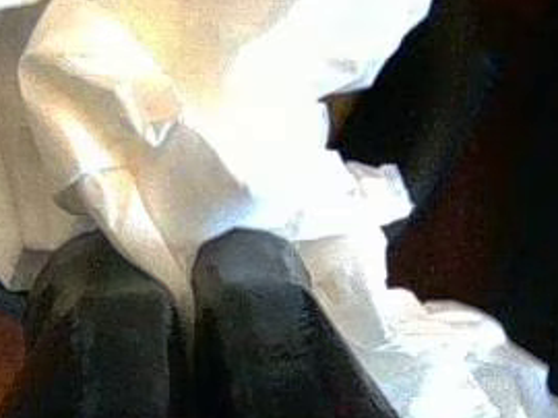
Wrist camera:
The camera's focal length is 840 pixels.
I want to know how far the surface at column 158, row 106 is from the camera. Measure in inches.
3.4 in
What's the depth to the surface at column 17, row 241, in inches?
3.9 in
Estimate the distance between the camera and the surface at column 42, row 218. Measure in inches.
3.9 in
